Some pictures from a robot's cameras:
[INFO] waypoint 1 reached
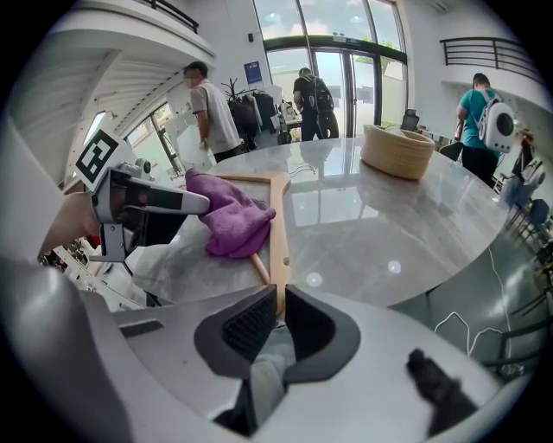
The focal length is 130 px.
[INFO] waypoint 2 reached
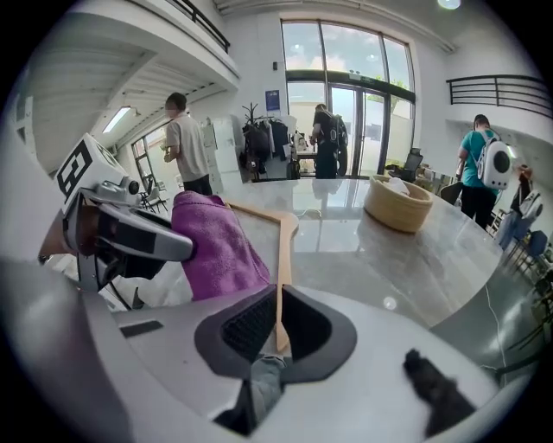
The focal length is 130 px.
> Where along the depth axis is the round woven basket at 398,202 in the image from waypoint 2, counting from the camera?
Looks like 23.1 centimetres.
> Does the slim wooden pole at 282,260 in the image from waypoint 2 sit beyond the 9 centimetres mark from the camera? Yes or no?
yes
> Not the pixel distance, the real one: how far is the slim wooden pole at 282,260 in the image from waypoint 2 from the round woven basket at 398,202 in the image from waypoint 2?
Just about 28.4 centimetres.
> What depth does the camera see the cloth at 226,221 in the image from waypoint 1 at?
15.6 centimetres from the camera.
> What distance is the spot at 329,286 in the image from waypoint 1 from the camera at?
It's 11.5 centimetres away.
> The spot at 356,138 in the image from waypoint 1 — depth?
It's roughly 51.8 centimetres from the lens.
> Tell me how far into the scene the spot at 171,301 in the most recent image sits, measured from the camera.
It's roughly 15.7 centimetres from the lens.
